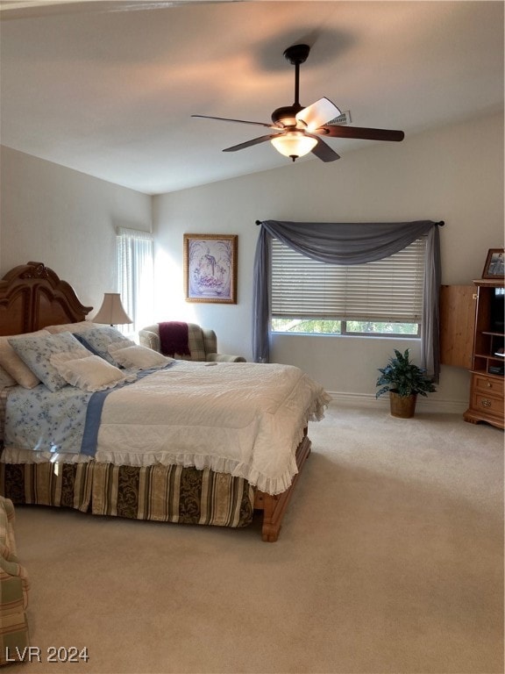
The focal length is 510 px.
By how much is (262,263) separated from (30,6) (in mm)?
4129

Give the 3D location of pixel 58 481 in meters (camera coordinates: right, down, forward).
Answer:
(-1.18, 0.87, 3.11)

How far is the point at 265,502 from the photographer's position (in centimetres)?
285

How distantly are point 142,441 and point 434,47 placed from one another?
3.08 m

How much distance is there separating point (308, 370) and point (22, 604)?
4420 millimetres

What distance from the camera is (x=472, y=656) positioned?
6.59ft

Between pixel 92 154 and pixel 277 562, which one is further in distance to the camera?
pixel 92 154

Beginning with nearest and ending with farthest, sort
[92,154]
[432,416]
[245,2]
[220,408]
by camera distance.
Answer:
[245,2] → [220,408] → [92,154] → [432,416]

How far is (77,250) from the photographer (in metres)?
4.58

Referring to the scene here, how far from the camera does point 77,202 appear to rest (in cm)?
456

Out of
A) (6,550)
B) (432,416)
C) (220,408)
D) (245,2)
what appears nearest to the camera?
(6,550)

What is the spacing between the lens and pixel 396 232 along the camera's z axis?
18.0 feet

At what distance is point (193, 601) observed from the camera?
90.9 inches

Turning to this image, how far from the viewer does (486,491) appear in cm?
350

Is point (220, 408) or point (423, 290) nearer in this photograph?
point (220, 408)

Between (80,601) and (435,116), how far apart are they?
4.85m

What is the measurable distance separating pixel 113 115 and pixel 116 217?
1.86 meters

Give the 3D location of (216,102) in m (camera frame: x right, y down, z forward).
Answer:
(-0.26, -1.65, 3.60)

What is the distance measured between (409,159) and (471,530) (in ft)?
12.9

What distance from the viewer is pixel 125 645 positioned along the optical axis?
204 centimetres

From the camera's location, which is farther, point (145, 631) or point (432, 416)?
point (432, 416)

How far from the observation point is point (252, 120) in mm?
4141

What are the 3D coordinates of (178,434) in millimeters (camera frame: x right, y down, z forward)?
(-425, 560, 2941)
